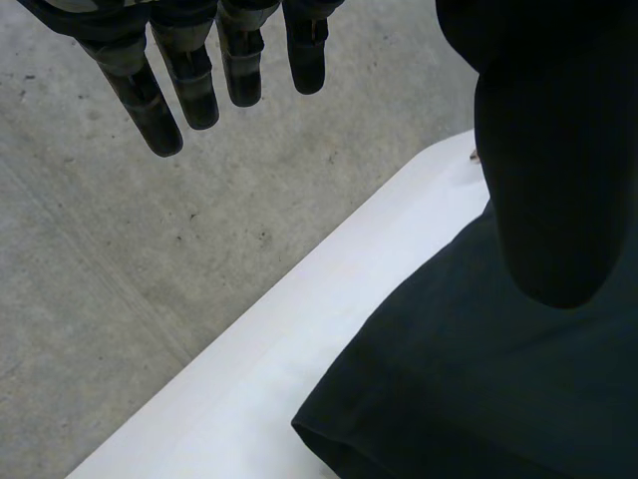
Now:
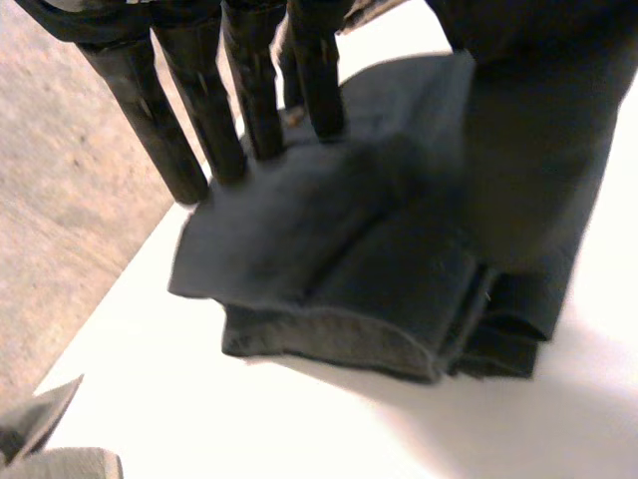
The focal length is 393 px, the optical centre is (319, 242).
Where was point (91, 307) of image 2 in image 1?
[147, 394]
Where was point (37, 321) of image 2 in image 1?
[89, 398]
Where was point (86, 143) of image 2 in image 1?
[194, 220]
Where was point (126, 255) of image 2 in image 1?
[198, 344]
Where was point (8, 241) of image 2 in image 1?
[92, 305]
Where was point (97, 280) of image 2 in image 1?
[162, 365]
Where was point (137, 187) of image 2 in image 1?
[229, 272]
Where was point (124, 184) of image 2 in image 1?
[217, 267]
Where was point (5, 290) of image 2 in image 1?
[71, 357]
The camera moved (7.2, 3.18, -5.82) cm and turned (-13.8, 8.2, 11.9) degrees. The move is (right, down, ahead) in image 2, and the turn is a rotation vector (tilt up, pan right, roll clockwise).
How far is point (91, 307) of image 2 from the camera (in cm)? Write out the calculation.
Match in image 1: (147, 394)
Lens distortion: small
Corrected for the turn = (147, 394) rotated by (13.8, -8.2, -11.9) degrees = (117, 337)
Disparity in y = 337 - 307 = 30 px
Pixels from centre = 337 - 242 = 95 px
Depth = (focal length × move down - pixels from centre × move ahead) / disparity = (393 × 3.18 - 95 × (-5.82)) / 30 = (1249.74 - (-552.9)) / 30 = 1802.64 / 30 = 60.1 cm
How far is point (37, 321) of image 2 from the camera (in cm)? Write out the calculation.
Match in image 1: (89, 398)
Lens distortion: small
Corrected for the turn = (89, 398) rotated by (13.8, -8.2, -11.9) degrees = (59, 355)
Disparity in y = 355 - 321 = 34 px
Pixels from centre = 355 - 242 = 113 px
Depth = (focal length × move down - pixels from centre × move ahead) / disparity = (393 × 3.18 - 113 × (-5.82)) / 34 = (1249.74 - (-657.66)) / 34 = 1907.4 / 34 = 56.1 cm
